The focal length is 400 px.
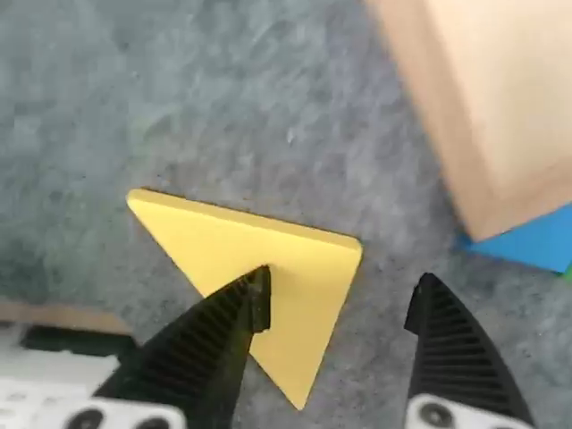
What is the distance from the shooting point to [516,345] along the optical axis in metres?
0.144

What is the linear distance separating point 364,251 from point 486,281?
0.140 ft

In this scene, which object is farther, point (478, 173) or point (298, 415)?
point (298, 415)

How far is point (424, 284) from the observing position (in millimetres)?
115

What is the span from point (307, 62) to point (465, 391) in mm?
83

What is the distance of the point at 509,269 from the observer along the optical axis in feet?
0.429

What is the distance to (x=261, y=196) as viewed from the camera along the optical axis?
0.118 metres

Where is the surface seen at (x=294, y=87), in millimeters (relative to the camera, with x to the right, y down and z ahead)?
(0, -33, 105)

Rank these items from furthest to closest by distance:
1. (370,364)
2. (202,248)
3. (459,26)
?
(370,364)
(202,248)
(459,26)

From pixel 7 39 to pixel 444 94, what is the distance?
11.1 centimetres

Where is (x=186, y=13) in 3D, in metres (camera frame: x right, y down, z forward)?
(-0.026, -0.049, 0.098)

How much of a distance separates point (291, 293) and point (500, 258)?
2.66 inches

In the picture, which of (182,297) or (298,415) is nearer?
(182,297)

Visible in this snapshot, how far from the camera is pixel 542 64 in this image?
0.102 meters

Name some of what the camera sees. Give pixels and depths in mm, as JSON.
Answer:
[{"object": "yellow triangle", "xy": [286, 259], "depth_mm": 117}]

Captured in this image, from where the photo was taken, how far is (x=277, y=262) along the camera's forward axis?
0.387 ft

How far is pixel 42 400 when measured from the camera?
0.121m

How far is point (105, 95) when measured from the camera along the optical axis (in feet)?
0.345
